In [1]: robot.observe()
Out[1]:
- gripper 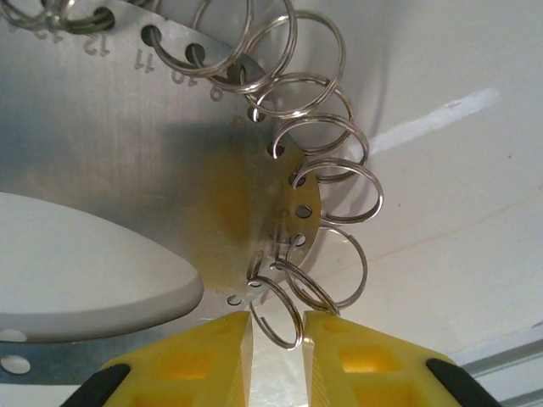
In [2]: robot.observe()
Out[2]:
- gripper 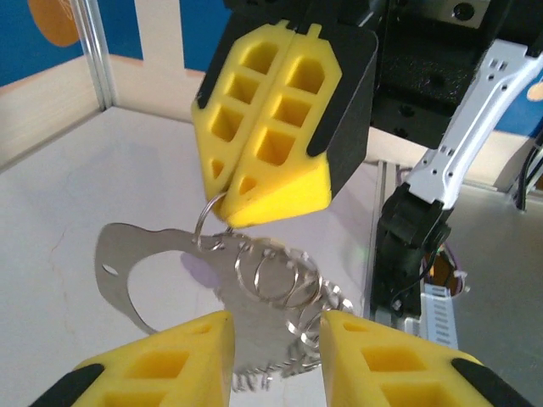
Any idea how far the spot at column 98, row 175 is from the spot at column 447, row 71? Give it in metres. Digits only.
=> 0.679
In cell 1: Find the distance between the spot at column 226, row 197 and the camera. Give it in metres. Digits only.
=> 0.088
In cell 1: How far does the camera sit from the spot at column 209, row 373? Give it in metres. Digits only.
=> 0.061
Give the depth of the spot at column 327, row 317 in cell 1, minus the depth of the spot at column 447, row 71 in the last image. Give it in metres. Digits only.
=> -0.029
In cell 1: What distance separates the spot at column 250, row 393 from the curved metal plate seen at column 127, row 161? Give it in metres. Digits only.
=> 0.096
